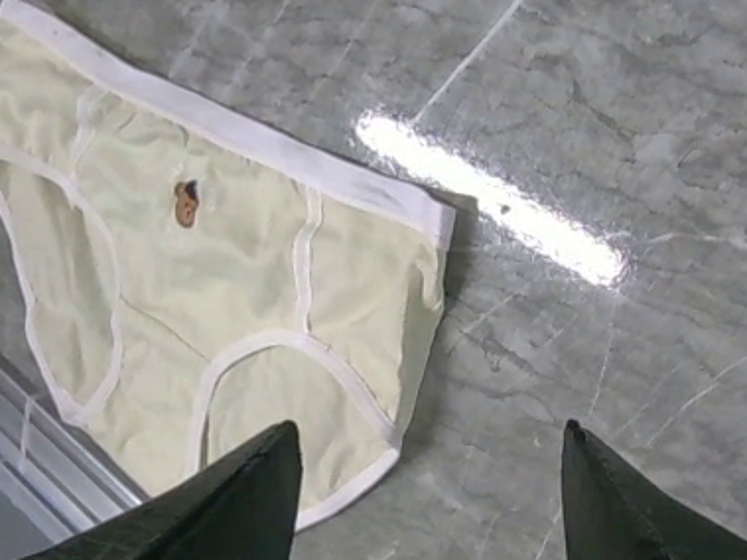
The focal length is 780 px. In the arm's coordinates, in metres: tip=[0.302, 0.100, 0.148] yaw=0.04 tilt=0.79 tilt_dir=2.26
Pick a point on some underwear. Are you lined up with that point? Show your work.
Underwear: pixel (227, 280)
Going straight down, the gripper lands at: (654, 309)
Gap right in the image ≈ -0.196 m
Gap up in the image ≈ -0.008 m (as if seen from straight overhead; perspective puts the point's pixel above the landing spot)
Image right, in the arm's axes = (cos(yaw), sin(yaw)) = (cos(0.04), sin(0.04)) = (0.999, 0.040)
Image up, in the arm's axes = (-sin(yaw), cos(yaw)) = (-0.040, 0.999)
Move = gap right * image right + gap up * image up = -0.196 * (0.999, 0.040) + (-0.008) * (-0.040, 0.999) = (-0.195, -0.016) m
New position = tip + move = (0.302, 0.100) + (-0.195, -0.016) = (0.107, 0.084) m
Distance to move = sqrt((-0.195)^2 + (-0.016)^2) = 0.196 m
Lined up (within 0.02 m)? 0.196 >= 0.02, so no
